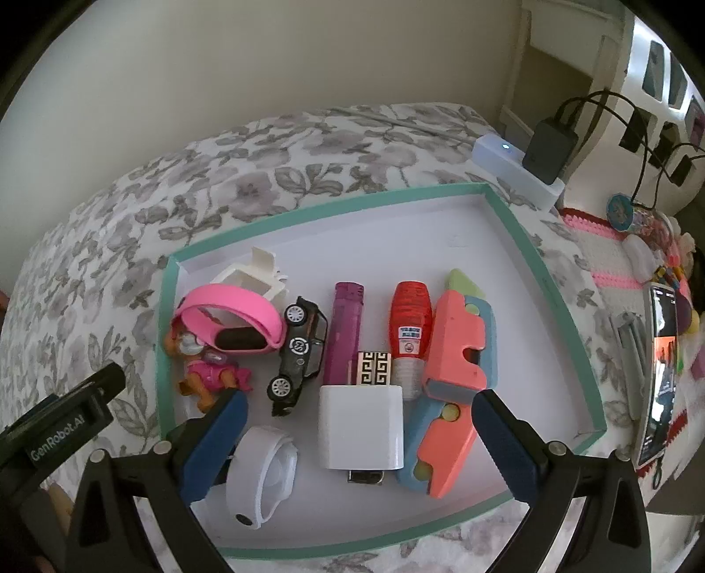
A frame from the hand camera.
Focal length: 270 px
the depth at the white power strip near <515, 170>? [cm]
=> 23.3 centimeters.
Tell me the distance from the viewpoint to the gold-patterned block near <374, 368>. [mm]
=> 157 millimeters.
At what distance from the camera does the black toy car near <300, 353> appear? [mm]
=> 150 millimeters.
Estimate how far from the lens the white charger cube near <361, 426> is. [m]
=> 0.118 meters.
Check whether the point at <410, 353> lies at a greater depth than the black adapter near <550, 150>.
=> Nope.
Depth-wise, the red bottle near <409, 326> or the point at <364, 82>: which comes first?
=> The red bottle near <409, 326>.
